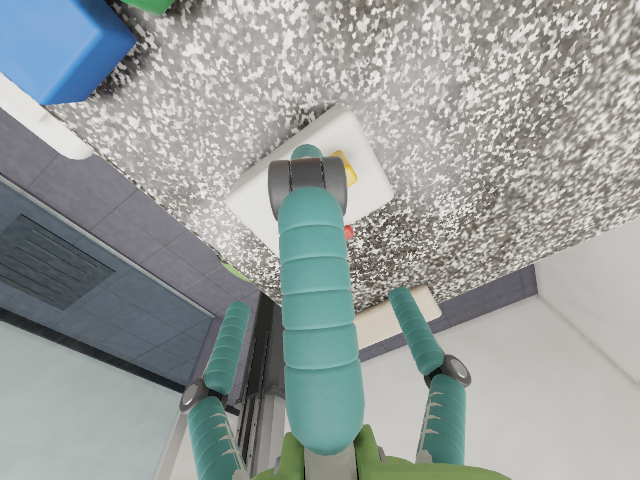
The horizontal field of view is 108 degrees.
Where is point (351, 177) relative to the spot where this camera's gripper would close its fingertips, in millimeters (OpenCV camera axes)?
(26, -61, 44)

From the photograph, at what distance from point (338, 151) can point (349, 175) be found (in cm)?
4.2

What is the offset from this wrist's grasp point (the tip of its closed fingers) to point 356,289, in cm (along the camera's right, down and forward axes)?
(6.7, 7.5, 28.8)

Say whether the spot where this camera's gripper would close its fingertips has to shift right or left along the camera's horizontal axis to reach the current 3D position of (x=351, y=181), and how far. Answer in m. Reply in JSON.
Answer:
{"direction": "right", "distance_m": 0.026}

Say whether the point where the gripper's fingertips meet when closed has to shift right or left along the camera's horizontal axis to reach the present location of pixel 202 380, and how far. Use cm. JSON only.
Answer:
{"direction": "left", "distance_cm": 5.1}

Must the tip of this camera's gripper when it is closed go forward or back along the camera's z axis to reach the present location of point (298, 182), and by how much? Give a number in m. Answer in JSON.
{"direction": "back", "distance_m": 0.086}

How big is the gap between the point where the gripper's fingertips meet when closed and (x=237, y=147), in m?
0.21

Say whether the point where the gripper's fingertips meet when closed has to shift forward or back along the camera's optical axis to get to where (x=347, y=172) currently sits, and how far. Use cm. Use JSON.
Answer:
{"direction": "forward", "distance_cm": 4.1}

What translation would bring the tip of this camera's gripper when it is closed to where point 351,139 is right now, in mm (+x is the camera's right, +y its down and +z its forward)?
(30, -102, 73)

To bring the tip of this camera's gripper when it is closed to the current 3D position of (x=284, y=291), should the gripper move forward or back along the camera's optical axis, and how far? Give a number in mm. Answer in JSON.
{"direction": "back", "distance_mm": 89}

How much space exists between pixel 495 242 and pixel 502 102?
21.1cm

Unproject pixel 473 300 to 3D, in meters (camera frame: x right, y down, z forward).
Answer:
(1.218, 0.480, 1.858)

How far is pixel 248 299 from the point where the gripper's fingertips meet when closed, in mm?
1688

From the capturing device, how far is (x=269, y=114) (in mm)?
256

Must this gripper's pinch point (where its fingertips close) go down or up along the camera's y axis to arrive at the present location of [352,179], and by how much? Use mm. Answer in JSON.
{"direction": "up", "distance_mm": 59}

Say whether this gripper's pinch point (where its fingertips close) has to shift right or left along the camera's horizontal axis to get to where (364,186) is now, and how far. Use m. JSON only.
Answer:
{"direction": "right", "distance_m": 0.046}

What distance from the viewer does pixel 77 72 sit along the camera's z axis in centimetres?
19.2

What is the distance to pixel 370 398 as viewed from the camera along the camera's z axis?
2020 mm

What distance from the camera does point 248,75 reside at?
235 mm
